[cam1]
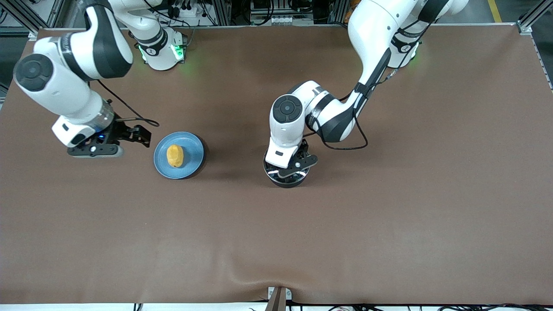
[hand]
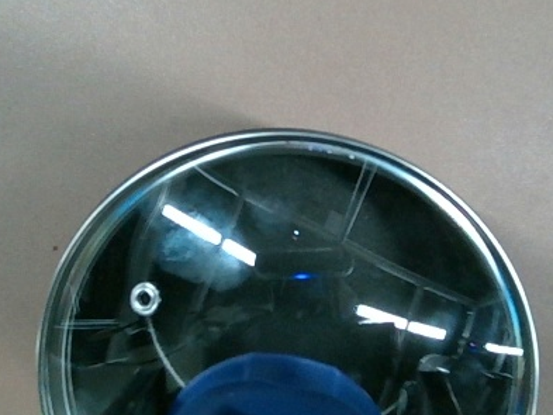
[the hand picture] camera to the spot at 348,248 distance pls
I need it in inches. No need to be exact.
8 in
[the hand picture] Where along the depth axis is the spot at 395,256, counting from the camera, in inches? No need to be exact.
8 in
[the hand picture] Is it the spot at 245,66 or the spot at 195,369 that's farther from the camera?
the spot at 245,66
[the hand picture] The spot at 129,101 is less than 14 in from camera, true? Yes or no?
yes
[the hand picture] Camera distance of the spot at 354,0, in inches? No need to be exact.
10 in
